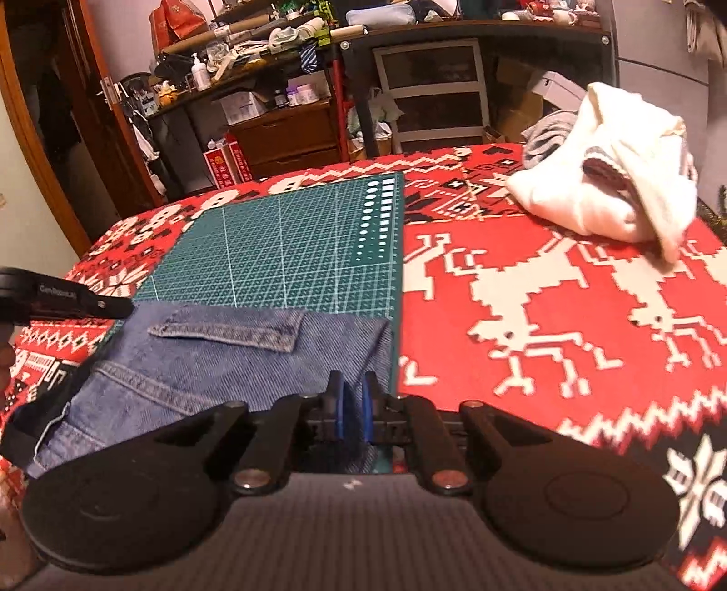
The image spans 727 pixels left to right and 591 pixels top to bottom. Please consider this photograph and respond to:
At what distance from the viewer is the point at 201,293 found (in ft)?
0.981

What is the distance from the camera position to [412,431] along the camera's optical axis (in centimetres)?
7.7

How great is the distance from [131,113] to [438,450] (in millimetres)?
1896

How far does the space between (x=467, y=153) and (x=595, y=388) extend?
36.8 cm

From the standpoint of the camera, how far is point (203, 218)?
17.56 inches

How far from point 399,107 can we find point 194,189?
1.509 m

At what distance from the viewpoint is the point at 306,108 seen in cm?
123.6

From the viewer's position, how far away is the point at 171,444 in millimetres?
64

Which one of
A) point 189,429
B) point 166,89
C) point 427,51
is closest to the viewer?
point 189,429

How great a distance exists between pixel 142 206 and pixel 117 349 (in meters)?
2.156

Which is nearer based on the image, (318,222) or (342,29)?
(318,222)

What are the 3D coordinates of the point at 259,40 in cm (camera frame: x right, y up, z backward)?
(-42.0, 118.7, -117.6)

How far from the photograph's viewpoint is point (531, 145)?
30.6cm

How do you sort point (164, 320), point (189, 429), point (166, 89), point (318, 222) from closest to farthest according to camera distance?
point (189, 429), point (164, 320), point (318, 222), point (166, 89)

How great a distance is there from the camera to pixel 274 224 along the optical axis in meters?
0.371

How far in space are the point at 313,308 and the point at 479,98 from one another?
1444mm

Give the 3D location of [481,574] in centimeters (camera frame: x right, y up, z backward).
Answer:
(1.8, -3.8, -3.2)

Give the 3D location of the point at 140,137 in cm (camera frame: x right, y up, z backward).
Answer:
(-105.7, 80.8, -131.3)

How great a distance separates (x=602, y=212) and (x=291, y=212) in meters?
0.322

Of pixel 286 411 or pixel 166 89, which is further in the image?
pixel 166 89

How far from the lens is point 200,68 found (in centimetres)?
119.2

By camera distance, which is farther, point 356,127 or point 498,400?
point 356,127

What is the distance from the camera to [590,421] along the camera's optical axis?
12.9 centimetres
